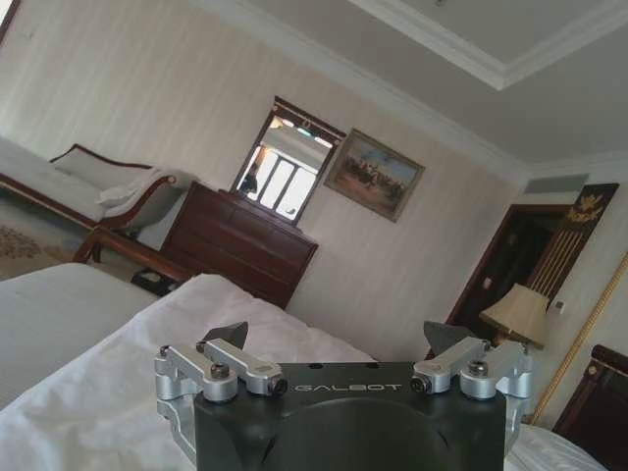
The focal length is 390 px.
**Question:** Tell me the distance from the viewpoint to point column 415, row 79. Report lengths in feet. Tell me briefly.
**Answer:** About 10.7 ft from the camera.

**Question:** How far away from the viewer does point column 145, row 47 sit in feet? Tell me briefly.
**Answer:** The depth is 11.4 ft.

**Question:** Would you say point column 351, row 141 or point column 134, row 216 is farther from the camera? Tell me briefly.
**Answer:** I'd go with point column 351, row 141.

**Question:** How far is point column 244, row 112 from where the picture was taken in feet? Tell me briefly.
**Answer:** It's about 11.8 ft away.

